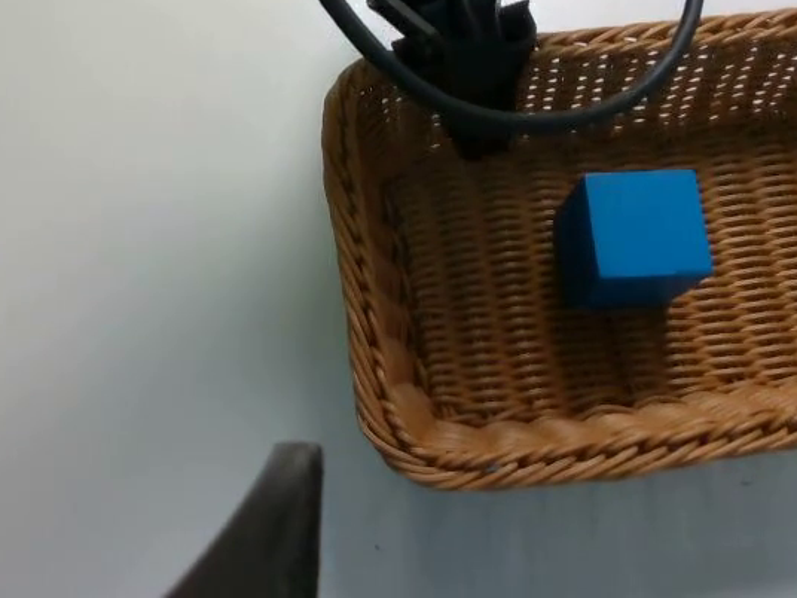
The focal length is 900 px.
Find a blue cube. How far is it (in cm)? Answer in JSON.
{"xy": [634, 240], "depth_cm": 39.3}
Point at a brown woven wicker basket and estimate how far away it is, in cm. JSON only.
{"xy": [482, 455], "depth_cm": 35.4}
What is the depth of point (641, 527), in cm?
41.9
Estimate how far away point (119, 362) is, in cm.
42.6
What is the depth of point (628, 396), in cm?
42.6
